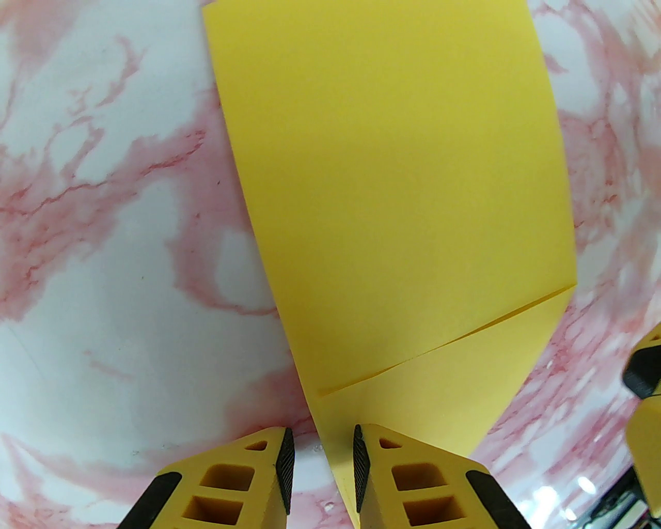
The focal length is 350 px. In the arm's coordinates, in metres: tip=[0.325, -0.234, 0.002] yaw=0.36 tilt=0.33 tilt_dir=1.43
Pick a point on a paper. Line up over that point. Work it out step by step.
Paper: pixel (392, 182)
Where the gripper would land: (301, 427)
Gap right in the image ≈ 0.022 m
Gap up in the image ≈ 0.067 m
Image right, in the arm's axes = (cos(yaw), sin(yaw)) = (cos(0.36), sin(0.36)) = (0.936, 0.352)
Image up, in the arm's axes = (-sin(yaw), cos(yaw)) = (-0.352, 0.936)
Move = gap right × image right + gap up × image up = 0.022 × (0.936, 0.352) + 0.067 × (-0.352, 0.936) = (-0.003, 0.070) m
Target = tip + move = (0.325, -0.234) + (-0.003, 0.070) = (0.322, -0.164) m
Length of the move = √((-0.003)² + 0.070²) = 0.070 m
Lined up to begin with (within 0.02 m)? 0.070 ≥ 0.02, so no
